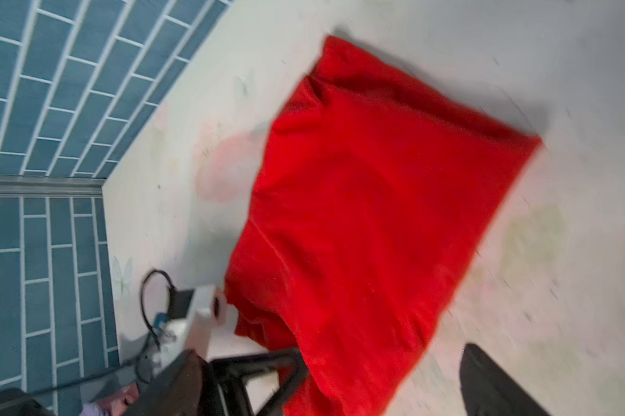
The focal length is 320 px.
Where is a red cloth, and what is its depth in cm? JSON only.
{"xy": [365, 204], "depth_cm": 25.8}
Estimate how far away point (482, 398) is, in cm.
8.0
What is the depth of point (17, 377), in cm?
53.8
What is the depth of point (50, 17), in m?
0.39
